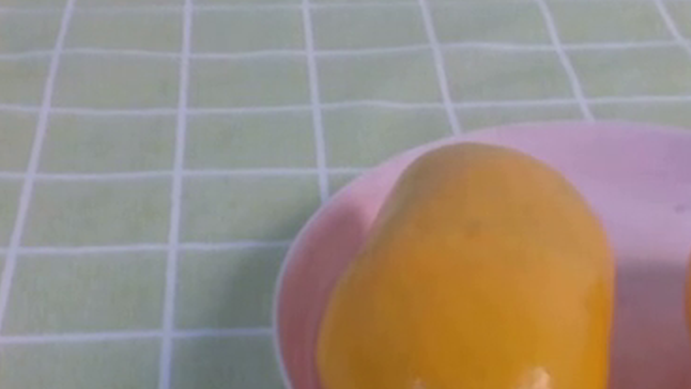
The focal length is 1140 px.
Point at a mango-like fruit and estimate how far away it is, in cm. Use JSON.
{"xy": [468, 312], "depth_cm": 23.3}
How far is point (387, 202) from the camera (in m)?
0.29
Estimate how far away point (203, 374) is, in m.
0.30
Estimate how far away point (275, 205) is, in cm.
36.1
